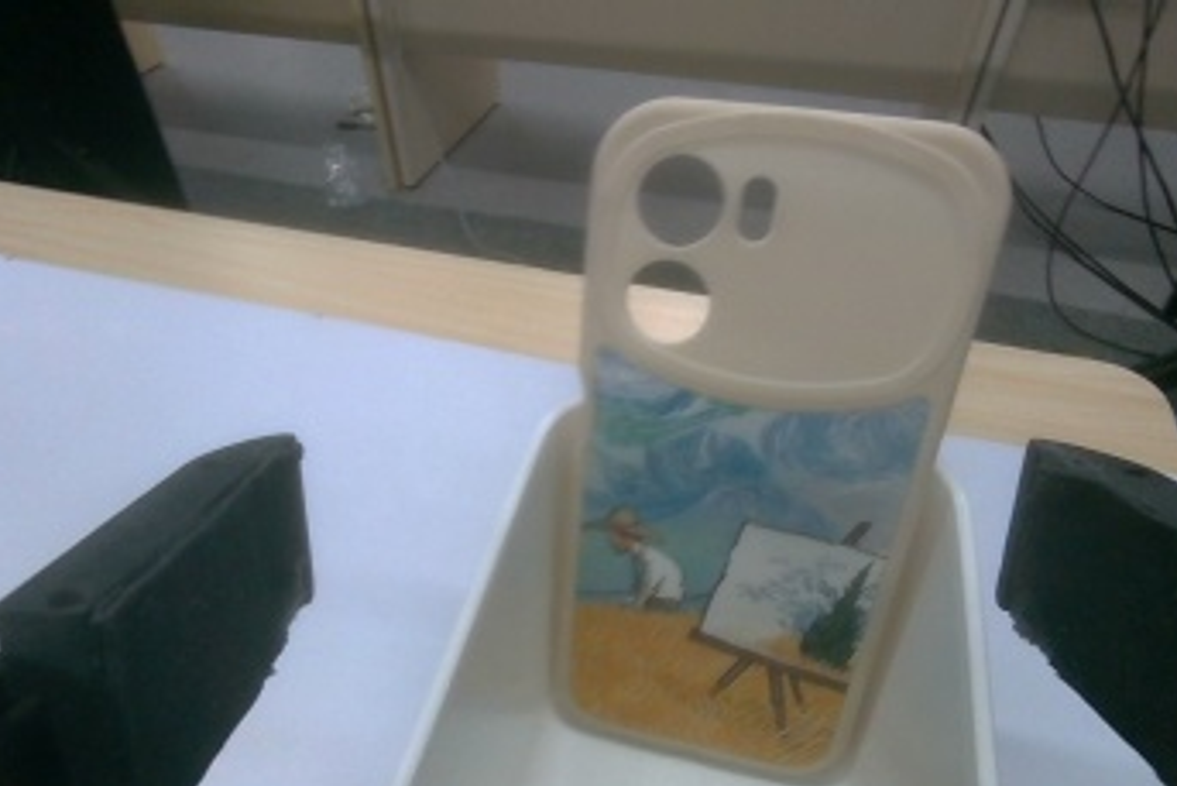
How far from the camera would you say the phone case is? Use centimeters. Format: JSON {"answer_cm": 14.9}
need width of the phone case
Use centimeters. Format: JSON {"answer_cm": 7.8}
